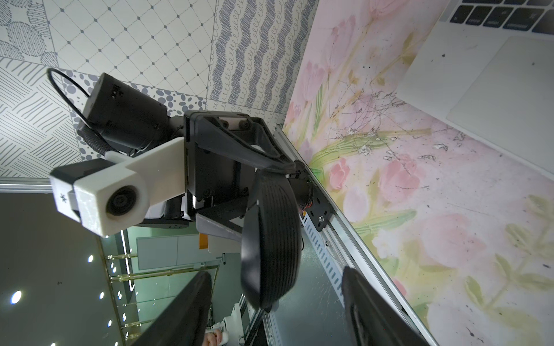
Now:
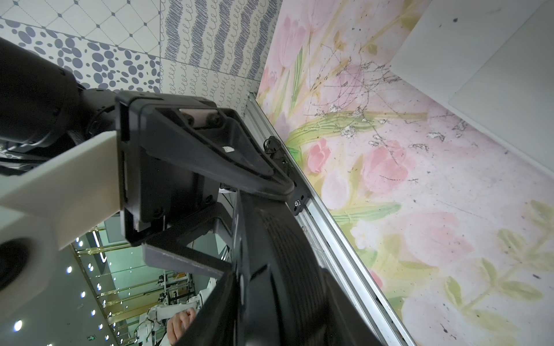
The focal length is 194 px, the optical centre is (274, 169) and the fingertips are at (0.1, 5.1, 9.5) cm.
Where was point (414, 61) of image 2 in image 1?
[415, 87]
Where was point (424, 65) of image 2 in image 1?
[423, 90]
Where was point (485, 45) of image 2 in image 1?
[469, 71]
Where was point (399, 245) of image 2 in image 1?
[419, 250]
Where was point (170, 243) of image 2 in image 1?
[213, 215]
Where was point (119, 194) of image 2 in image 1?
[184, 180]
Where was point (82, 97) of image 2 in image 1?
[169, 121]
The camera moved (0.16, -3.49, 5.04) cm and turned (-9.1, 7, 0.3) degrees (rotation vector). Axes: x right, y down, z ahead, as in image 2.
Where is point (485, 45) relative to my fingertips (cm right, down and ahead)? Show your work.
In image 1: (469, 71)
Lens distortion: small
Corrected for the turn = (469, 71) rotated by (9.1, -7, -0.3) degrees = (441, 42)
Shift in x = 441 - 485 = -44 px
Pixels from centre = 441 - 274 = 167 px
Depth = (focal length * move right - pixels from centre * move ahead) / shift = (194 * 0.16 - 167 * 5.04) / (-44) = (31.04 - 841.68) / (-44) = -810.64 / (-44) = 18.4 cm
Right of the camera ≈ 20.1 cm
Down from the camera ≈ -11.0 cm
Offset = (right, down, depth) - fingertips = (20.1, -11.0, 18.4) - (0.1, 5.1, 9.5) = (20.0, -16.1, 8.9) cm
Between the fingers? no
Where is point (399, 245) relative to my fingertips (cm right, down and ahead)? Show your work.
In image 1: (419, 250)
Lens distortion: small
Corrected for the turn = (419, 250) rotated by (9.1, -7, -0.3) degrees = (380, 211)
Shift in y = 211 - 245 = -34 px
Pixels from centre = 211 - 169 = 42 px
Depth = (focal length * move down - pixels from centre * move ahead) / shift = (194 * (-3.49) - 42 * 5.04) / (-34) = (-677.06 - 211.68) / (-34) = -888.74 / (-34) = 26.1 cm
Right of the camera ≈ 16.9 cm
Down from the camera ≈ 9.7 cm
Offset = (right, down, depth) - fingertips = (16.9, 9.7, 26.1) - (0.1, 5.1, 9.5) = (16.8, 4.6, 16.6) cm
Between the fingers? no
